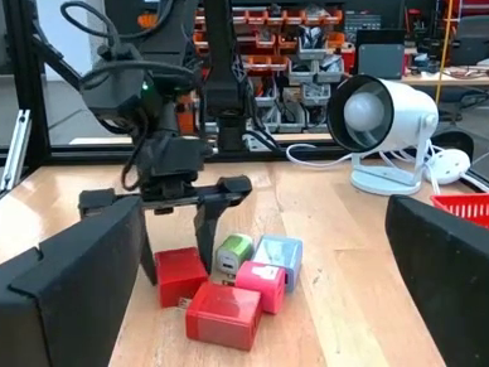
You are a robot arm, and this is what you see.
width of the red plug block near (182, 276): 0.044 meters.
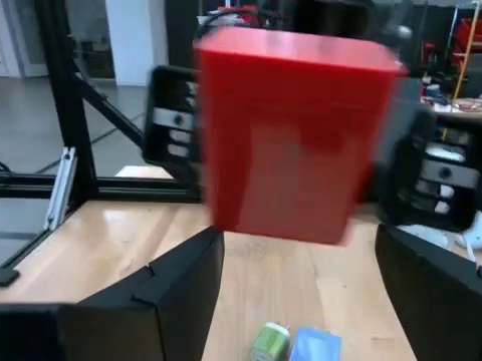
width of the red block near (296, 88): 0.044 meters.
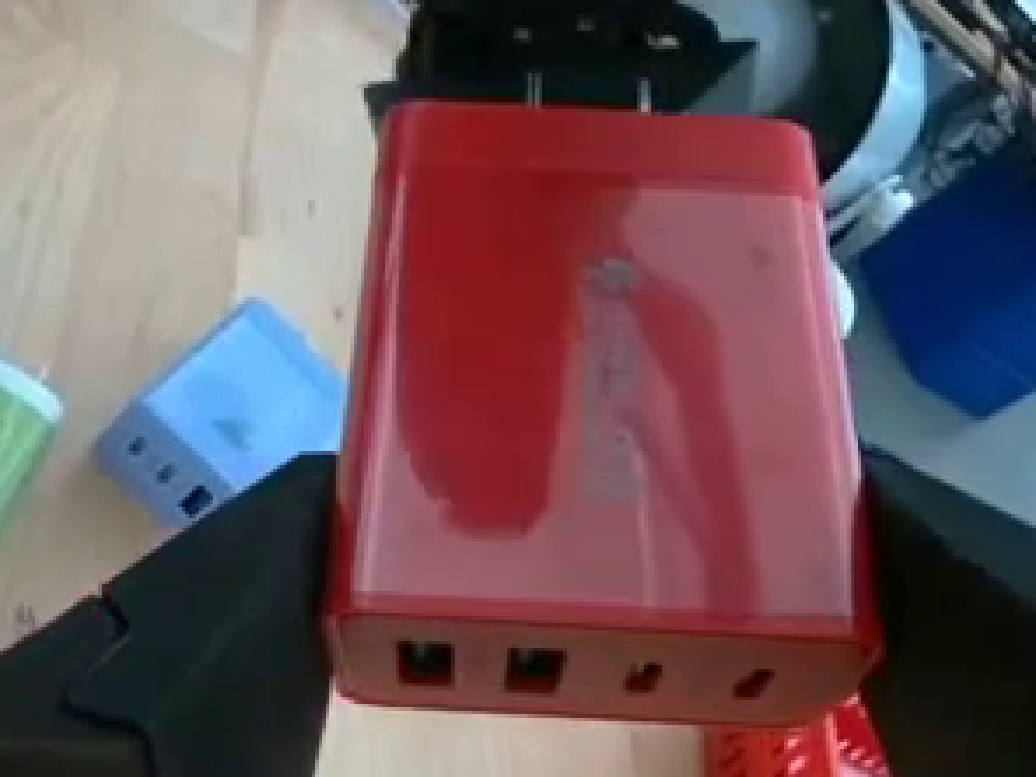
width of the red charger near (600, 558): 0.042 meters.
